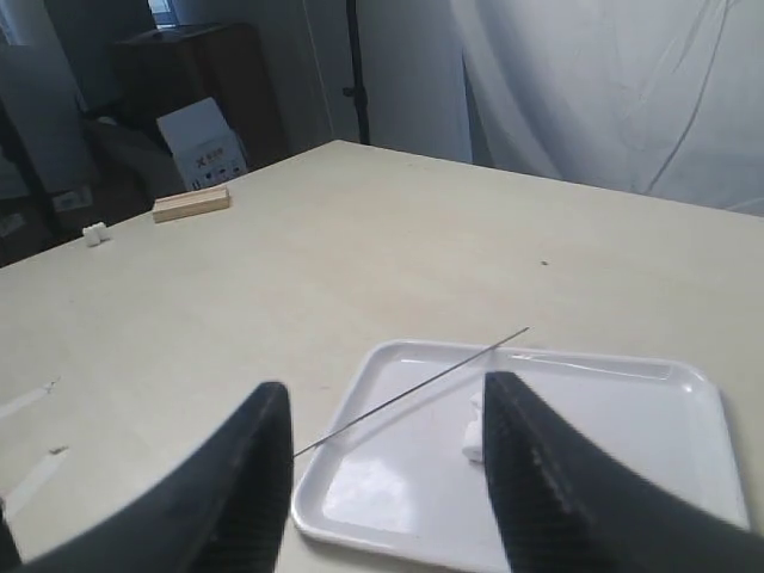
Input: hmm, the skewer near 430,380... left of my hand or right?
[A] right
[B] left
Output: [A] right
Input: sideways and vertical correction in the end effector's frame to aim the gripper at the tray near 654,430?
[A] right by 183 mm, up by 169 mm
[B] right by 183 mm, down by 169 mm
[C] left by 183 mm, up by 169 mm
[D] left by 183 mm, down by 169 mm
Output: [B] right by 183 mm, down by 169 mm
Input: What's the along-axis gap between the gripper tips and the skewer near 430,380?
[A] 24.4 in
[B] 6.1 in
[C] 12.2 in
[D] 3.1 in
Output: [C] 12.2 in
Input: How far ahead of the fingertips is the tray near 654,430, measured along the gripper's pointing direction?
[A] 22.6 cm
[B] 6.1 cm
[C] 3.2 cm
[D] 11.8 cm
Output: [A] 22.6 cm
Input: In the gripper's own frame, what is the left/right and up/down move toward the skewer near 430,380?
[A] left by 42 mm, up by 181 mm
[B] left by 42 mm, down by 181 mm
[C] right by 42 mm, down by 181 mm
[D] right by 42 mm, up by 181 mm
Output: [C] right by 42 mm, down by 181 mm
